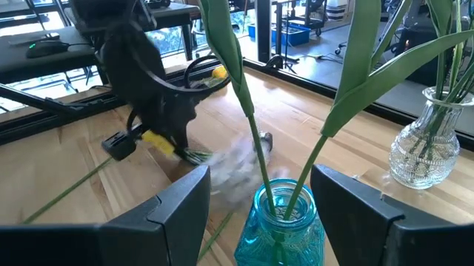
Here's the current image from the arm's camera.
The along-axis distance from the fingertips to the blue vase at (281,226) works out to 3.5 centimeters.
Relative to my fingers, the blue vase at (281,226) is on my right.
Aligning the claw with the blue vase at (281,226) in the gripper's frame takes 1.7 centimeters to the right and 6.0 centimeters down.
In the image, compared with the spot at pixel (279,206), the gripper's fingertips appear higher.
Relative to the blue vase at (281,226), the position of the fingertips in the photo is higher.
